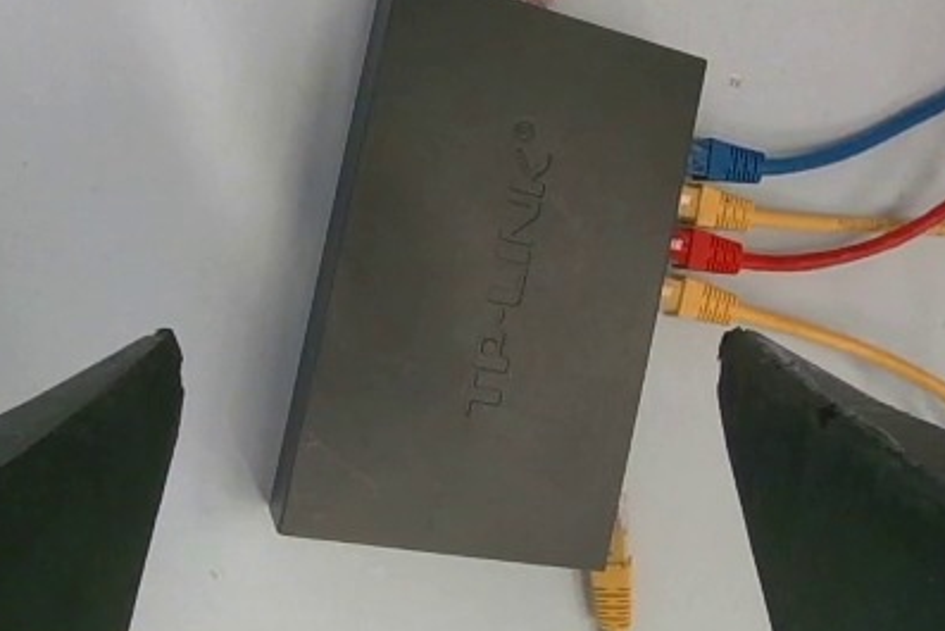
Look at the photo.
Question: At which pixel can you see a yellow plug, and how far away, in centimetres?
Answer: (612, 584), 29.2 centimeters

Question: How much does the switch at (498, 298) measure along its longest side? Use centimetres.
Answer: ~15.4 centimeters.

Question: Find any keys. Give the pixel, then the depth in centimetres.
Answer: Not in this picture.

